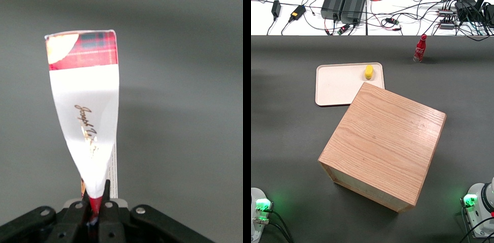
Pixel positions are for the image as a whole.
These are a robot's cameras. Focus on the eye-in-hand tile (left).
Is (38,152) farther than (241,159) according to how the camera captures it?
No

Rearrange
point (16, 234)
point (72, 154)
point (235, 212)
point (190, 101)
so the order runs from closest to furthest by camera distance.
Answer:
point (16, 234)
point (72, 154)
point (190, 101)
point (235, 212)

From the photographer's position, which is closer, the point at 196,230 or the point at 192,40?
the point at 192,40

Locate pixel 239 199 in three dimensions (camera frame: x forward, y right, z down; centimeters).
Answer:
(53.2, 31.2, 20.7)

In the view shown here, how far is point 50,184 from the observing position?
496mm

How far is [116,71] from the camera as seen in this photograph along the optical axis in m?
0.12

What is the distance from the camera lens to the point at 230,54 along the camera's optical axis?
443 mm

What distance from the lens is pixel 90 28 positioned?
0.41 meters

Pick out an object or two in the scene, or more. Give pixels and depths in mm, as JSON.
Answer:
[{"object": "red cookie box", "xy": [85, 116], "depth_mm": 121}]

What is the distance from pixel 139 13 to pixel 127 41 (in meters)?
0.06

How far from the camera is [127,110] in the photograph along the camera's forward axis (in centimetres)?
46.0

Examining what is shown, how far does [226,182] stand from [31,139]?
1.671 ft

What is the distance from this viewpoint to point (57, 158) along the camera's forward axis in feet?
1.57

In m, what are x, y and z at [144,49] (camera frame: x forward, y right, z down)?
(0.431, 0.049, -0.155)

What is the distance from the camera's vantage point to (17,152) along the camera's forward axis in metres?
0.47

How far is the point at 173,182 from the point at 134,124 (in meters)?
0.19

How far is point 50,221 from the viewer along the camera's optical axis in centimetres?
10.2

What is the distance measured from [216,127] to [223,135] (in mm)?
29
